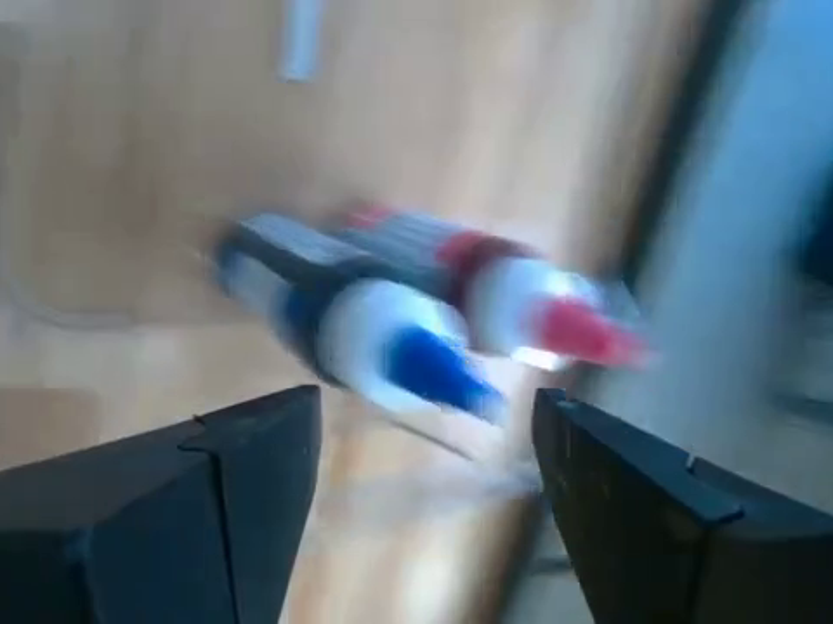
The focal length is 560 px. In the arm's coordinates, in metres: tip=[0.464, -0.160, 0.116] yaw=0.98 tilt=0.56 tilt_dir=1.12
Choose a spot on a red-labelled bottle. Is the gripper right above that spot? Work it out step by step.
Red-labelled bottle: at (528, 304)
Where the gripper would land: (404, 390)
Offset right in the image: about 0.045 m
Offset up in the image: about 0.011 m
Image right, in the arm's axes = (cos(yaw), sin(yaw)) = (cos(0.98), sin(0.98)) = (0.557, 0.830)
Image up, in the arm's axes = (-sin(yaw), cos(yaw)) = (-0.830, 0.557)
Move = offset right * image right + offset up * image up = 0.045 * (0.557, 0.830) + 0.011 * (-0.830, 0.557) = (0.016, 0.043) m
Target = tip + move = (0.464, -0.160) + (0.016, 0.043) = (0.480, -0.117) m
Distance to move = sqrt(0.016^2 + 0.043^2) = 0.046 m
Lined up (within 0.02 m)? 0.046 >= 0.02, so no
